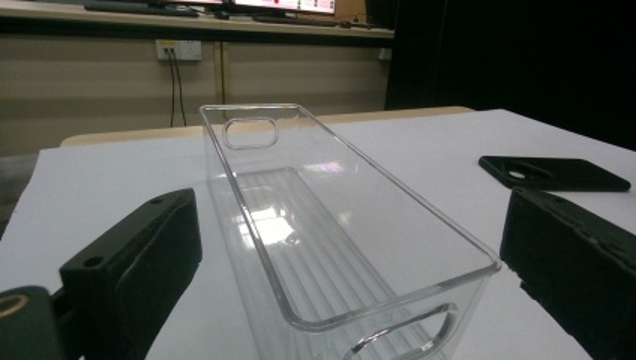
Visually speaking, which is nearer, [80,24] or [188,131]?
[188,131]

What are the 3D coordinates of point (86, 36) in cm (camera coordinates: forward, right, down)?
(114.3, -82.3, -50.7)

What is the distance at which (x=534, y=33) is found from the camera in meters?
1.110

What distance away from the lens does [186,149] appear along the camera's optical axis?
39.2cm

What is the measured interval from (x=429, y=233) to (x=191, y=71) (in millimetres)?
1446

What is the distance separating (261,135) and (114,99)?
1253 mm

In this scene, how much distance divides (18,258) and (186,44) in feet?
4.232

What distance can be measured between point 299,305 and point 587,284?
16.7 cm

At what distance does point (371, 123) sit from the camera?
1.776ft

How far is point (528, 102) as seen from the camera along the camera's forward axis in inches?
45.50

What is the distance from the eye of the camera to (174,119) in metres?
1.447

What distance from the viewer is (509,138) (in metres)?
0.537

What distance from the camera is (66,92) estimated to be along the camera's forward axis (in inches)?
47.68

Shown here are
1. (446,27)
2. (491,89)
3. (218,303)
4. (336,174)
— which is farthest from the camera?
(446,27)

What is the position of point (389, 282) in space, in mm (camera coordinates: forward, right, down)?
(223, 49, 71)

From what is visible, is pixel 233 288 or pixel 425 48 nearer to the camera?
pixel 233 288

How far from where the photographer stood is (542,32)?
1.086 metres
